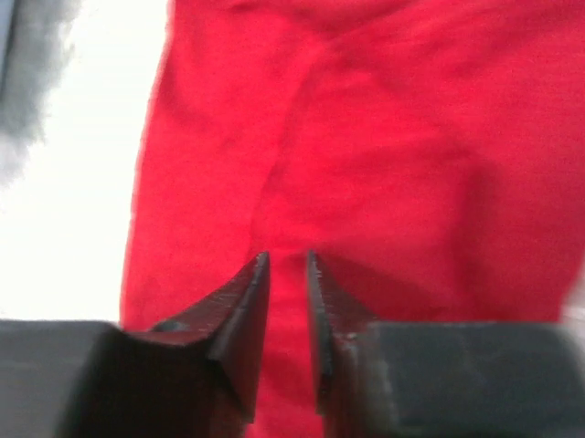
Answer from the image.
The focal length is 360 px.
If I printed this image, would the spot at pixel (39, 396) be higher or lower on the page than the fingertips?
Lower.
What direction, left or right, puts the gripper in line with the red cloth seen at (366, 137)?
Right.
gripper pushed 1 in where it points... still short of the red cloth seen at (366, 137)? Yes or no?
Yes.
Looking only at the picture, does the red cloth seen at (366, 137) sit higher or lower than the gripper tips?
Higher.
